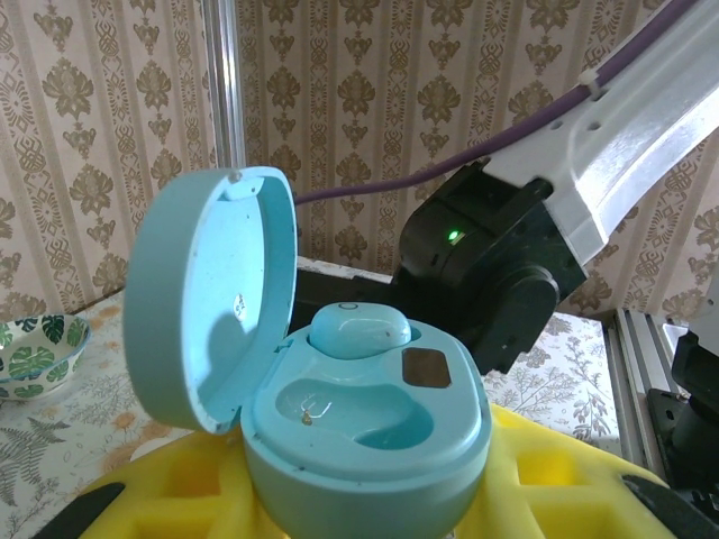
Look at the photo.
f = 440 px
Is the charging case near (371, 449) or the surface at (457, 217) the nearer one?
The charging case near (371, 449) is nearer the lens.
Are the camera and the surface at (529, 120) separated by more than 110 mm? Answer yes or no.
Yes
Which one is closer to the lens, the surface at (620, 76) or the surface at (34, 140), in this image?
It's the surface at (620, 76).
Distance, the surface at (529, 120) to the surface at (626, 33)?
Around 490 mm.
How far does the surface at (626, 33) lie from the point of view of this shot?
Roughly 566 mm from the viewpoint.
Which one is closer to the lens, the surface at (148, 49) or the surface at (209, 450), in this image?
Pretty sure it's the surface at (209, 450).
